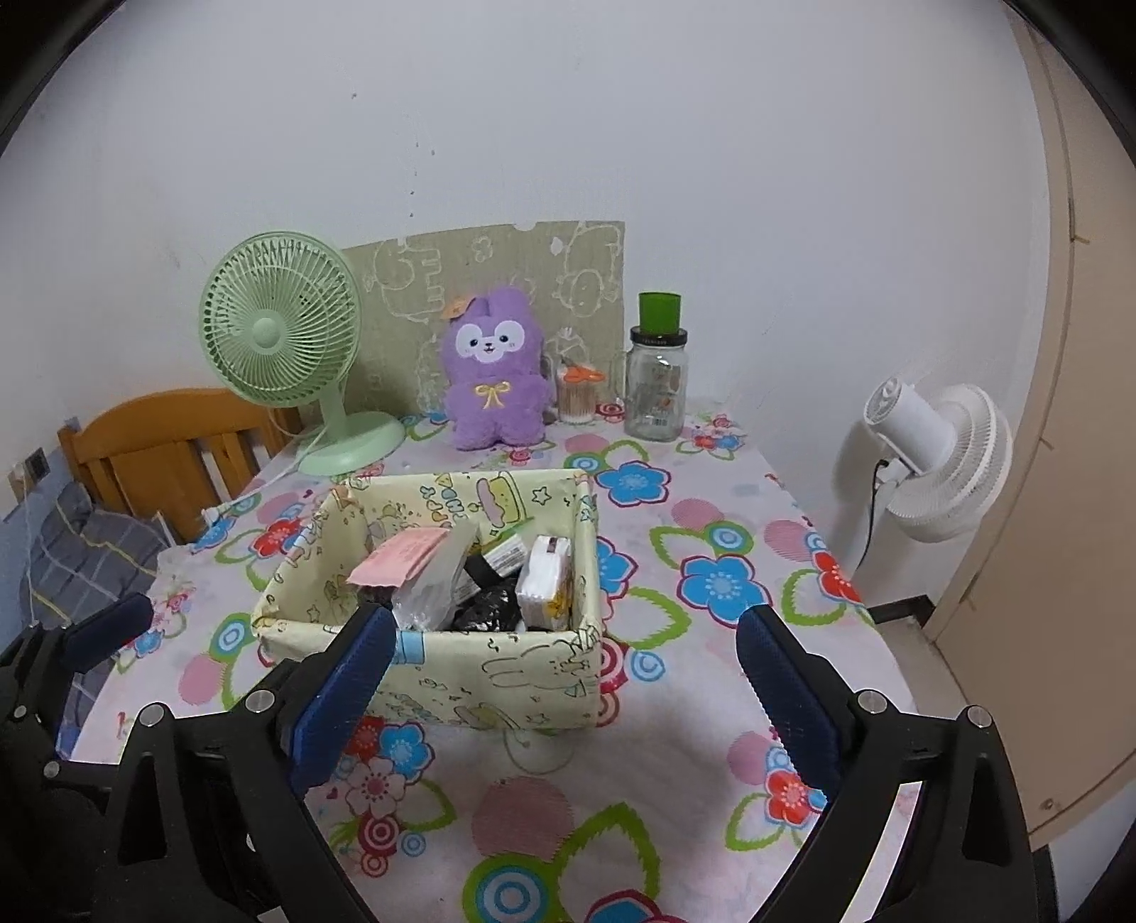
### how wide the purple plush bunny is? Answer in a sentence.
That'd be about 0.124m.

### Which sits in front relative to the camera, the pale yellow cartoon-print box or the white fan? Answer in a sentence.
It's the pale yellow cartoon-print box.

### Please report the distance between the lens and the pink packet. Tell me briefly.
About 0.281m.

